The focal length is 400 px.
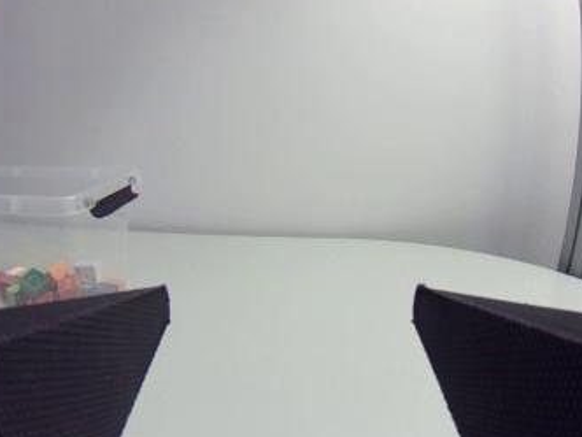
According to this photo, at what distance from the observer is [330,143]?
0.78m

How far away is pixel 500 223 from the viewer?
831 millimetres

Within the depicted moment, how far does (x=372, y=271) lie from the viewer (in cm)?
64.0

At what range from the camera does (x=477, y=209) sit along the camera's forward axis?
821mm

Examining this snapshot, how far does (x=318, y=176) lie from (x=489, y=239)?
0.43 m

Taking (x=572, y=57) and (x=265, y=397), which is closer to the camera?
(x=265, y=397)

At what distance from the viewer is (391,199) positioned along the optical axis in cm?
81.2

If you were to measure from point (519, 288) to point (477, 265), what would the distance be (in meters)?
0.11

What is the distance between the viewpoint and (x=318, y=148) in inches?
30.75

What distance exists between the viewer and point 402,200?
81.3cm

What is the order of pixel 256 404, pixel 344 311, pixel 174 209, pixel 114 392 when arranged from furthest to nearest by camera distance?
1. pixel 174 209
2. pixel 344 311
3. pixel 256 404
4. pixel 114 392

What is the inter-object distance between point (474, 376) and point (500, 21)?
0.89 meters

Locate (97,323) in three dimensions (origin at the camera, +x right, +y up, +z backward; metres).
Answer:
(-0.037, -0.021, -0.069)

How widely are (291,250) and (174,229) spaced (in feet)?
0.89

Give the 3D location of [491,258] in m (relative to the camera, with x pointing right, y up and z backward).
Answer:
(0.377, -0.080, -0.683)

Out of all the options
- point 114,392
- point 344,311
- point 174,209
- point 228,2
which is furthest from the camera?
point 174,209

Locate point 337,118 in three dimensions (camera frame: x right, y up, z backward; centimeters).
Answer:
(9.2, 19.6, -76.6)

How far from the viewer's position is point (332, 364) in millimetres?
394

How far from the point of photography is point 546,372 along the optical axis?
1.99 inches

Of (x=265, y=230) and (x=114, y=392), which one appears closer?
(x=114, y=392)

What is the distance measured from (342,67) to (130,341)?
745mm

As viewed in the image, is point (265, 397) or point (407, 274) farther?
point (407, 274)

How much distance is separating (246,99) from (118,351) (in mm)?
728
